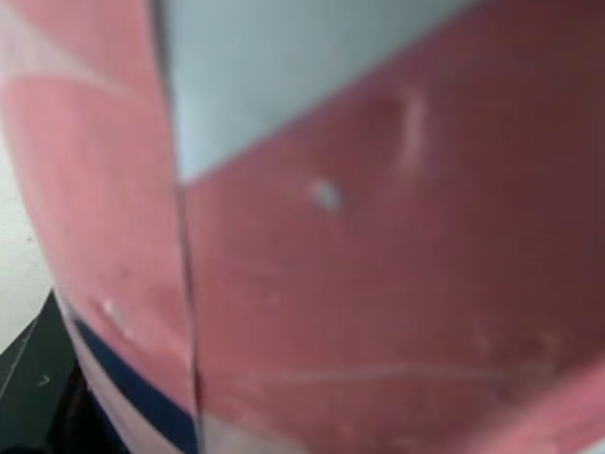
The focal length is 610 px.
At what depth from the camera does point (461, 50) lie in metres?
0.060

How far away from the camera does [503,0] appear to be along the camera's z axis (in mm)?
63

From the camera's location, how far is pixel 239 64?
63mm

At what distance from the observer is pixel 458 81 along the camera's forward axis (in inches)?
2.29

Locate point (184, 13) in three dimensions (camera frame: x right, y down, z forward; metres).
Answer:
(-0.021, -0.038, 0.107)

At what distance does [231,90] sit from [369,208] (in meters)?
0.020

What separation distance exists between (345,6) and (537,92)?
0.021 m

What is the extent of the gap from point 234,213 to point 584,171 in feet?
0.114

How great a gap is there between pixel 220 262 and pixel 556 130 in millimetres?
35

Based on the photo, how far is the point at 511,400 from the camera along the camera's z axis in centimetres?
8.1

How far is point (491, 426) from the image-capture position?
0.269 ft

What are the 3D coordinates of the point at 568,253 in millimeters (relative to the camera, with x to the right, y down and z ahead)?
(25, 2, 57)

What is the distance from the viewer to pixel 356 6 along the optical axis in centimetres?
6.1

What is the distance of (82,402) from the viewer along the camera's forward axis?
74 millimetres

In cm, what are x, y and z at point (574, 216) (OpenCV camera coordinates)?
(2.6, -0.1, 5.9)

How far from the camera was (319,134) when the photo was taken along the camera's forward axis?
0.181 ft

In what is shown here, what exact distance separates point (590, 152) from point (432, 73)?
18 millimetres
